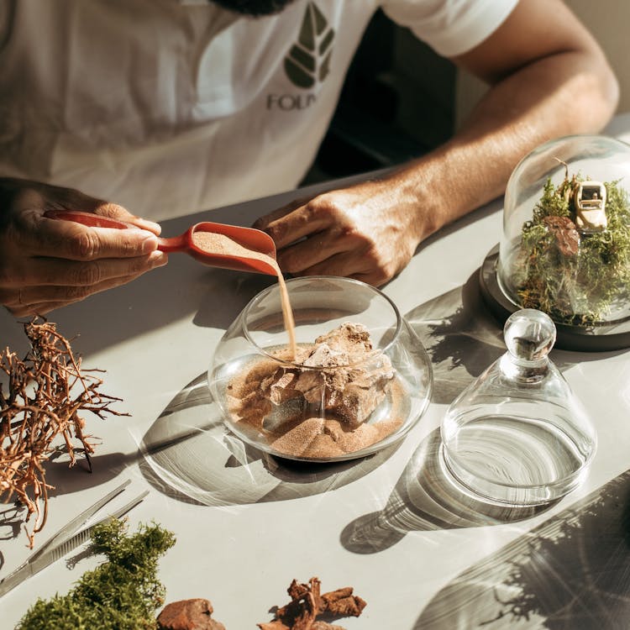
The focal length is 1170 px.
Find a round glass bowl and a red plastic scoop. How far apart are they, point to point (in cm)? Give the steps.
Round glass bowl: at (317, 391), depth: about 85.4 cm
Red plastic scoop: at (200, 242), depth: about 92.7 cm
Gap in the image plane: about 14.7 cm
Depth gap = 92.7 - 85.4 = 7.3 cm
Straight-line distance = sqrt(gap in the image plane^2 + depth gap^2) = sqrt(14.7^2 + 7.3^2) = 16.4 cm
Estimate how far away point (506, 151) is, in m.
1.151
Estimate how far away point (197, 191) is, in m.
1.360
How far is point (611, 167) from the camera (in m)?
0.979
